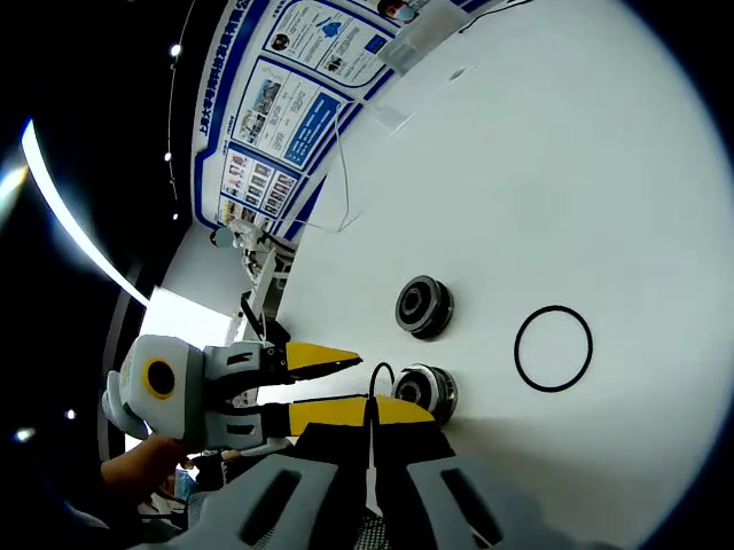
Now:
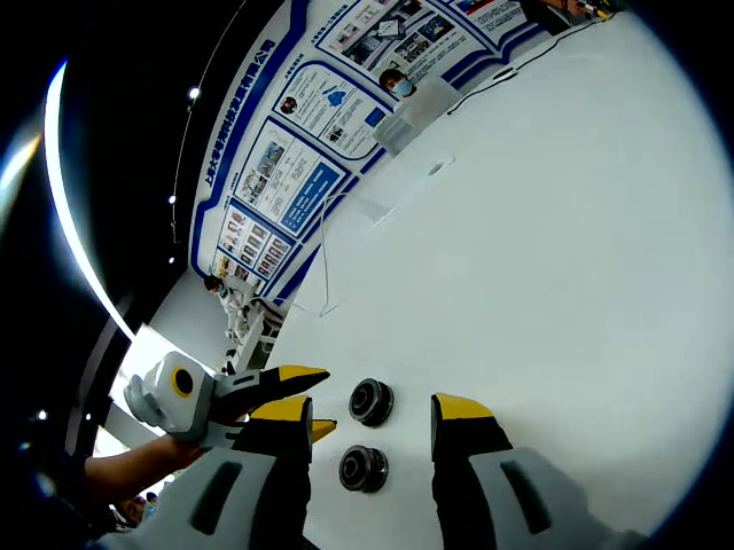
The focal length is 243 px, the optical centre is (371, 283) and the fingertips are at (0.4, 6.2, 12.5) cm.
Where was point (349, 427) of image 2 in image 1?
[398, 341]
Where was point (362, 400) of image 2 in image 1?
[415, 304]
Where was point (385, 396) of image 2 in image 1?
[444, 297]
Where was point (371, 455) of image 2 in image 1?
[436, 376]
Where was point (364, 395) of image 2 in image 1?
[417, 298]
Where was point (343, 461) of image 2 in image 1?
[397, 387]
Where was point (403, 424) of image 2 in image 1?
[472, 330]
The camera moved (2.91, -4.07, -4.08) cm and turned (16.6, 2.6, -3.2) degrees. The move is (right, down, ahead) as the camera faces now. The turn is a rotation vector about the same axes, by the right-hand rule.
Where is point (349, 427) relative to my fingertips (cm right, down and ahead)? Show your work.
Match in image 1: (398, 341)
Lens distortion: too large to triangulate
Depth by eye ≈ 22.0 cm
Right of the camera ≈ -2.4 cm
Down from the camera ≈ 15.0 cm
Offset = (right, down, depth) - fingertips = (-2.4, 15.0, 22.0) - (0.4, 6.2, 12.5) = (-2.8, 8.8, 9.5) cm
Between the fingers? no
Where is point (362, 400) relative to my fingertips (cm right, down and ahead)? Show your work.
Match in image 1: (415, 304)
Lens distortion: small
Without the rotation = (415, 304) rotated by (-16.6, -2.6, 3.2) degrees = (403, 381)
Parallax in x = 403 - 362 = 41 px
Pixels from centre = 403 - 371 = 32 px
Depth = (focal length · move right - pixels from centre · move ahead) / parallax = (243 · 2.91 - 32 · (-4.08)) / 41 = (707.13 - (-130.56)) / 41 = 837.69 / 41 = 20.4 cm
Right of the camera ≈ -0.8 cm
Down from the camera ≈ 10.7 cm
Offset = (right, down, depth) - fingertips = (-0.8, 10.7, 20.4) - (0.4, 6.2, 12.5) = (-1.2, 4.5, 7.9) cm
Between the fingers? no
